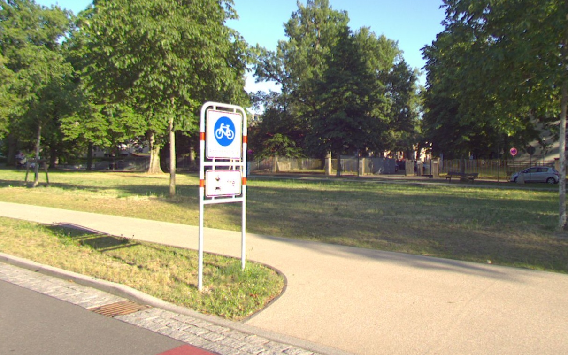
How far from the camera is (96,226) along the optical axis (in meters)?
12.1

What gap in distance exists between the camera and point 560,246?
7.49 metres

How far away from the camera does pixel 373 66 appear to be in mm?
52838

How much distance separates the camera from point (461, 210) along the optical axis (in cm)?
1456

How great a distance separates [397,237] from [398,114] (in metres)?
52.3

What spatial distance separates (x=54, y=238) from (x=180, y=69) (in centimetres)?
545

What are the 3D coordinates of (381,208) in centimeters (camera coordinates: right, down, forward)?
(330, 101, 1566)

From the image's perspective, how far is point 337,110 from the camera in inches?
1489

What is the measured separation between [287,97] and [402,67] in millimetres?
14905

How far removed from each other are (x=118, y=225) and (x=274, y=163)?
5026cm

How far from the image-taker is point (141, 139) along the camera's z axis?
36827 mm

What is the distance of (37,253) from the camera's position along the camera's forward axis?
8.99 m

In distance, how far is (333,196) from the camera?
71.3ft

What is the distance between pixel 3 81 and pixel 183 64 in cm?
4740

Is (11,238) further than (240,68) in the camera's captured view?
No

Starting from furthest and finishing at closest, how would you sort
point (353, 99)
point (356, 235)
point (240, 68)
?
point (353, 99) → point (240, 68) → point (356, 235)

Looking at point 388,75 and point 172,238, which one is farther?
point 388,75

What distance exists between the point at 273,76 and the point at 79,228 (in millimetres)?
44456

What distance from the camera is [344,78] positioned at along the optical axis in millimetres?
33012

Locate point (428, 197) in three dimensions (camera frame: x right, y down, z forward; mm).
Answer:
(6518, 880, 20692)

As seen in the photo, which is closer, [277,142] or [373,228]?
[373,228]

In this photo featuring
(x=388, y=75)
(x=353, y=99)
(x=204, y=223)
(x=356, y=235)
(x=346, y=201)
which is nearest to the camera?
(x=356, y=235)

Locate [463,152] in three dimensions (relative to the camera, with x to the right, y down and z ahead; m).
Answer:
(11.83, -1.60, 30.16)
